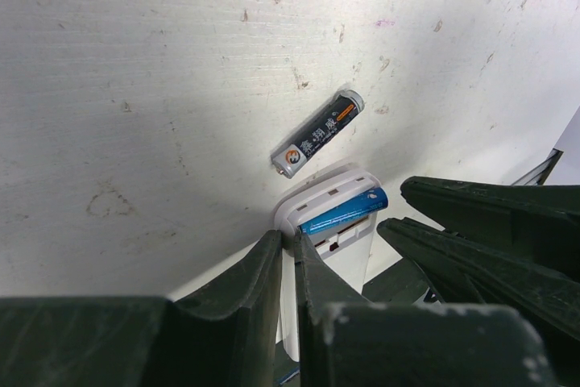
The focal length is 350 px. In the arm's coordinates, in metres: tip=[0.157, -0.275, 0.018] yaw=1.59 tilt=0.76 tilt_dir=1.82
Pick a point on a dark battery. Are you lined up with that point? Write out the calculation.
Dark battery: at (315, 135)
Spot straight below the gripper: (274, 226)
Gap right in the picture ≈ 0.016 m
Gap up in the picture ≈ 0.044 m
Picture right, in the arm's axes = (cos(yaw), sin(yaw)) = (cos(1.59), sin(1.59)) = (-0.019, 1.000)
Picture up, in the arm's axes = (-sin(yaw), cos(yaw)) = (-1.000, -0.019)
Move = gap right * picture right + gap up * picture up = 0.016 * (-0.019, 1.000) + 0.044 * (-1.000, -0.019) = (-0.044, 0.015) m
Goal = tip + move = (0.157, -0.275) + (-0.044, 0.015) = (0.113, -0.260) m
Distance to move = sqrt((-0.044)^2 + 0.015^2) = 0.046 m
Lined up (within 0.02 m)? 0.046 >= 0.02, so no
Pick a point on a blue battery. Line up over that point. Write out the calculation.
Blue battery: at (366, 203)
Spot straight below the gripper: (274, 226)
Gap right in the picture ≈ 0.037 m
Gap up in the picture ≈ 0.005 m
Picture right, in the arm's axes = (cos(yaw), sin(yaw)) = (cos(1.59), sin(1.59)) = (-0.019, 1.000)
Picture up, in the arm's axes = (-sin(yaw), cos(yaw)) = (-1.000, -0.019)
Move = gap right * picture right + gap up * picture up = 0.037 * (-0.019, 1.000) + 0.005 * (-1.000, -0.019) = (-0.006, 0.037) m
Goal = tip + move = (0.157, -0.275) + (-0.006, 0.037) = (0.151, -0.238) m
Distance to move = sqrt((-0.006)^2 + 0.037^2) = 0.037 m
Already lined up (within 0.02 m)? 0.037 >= 0.02, so no
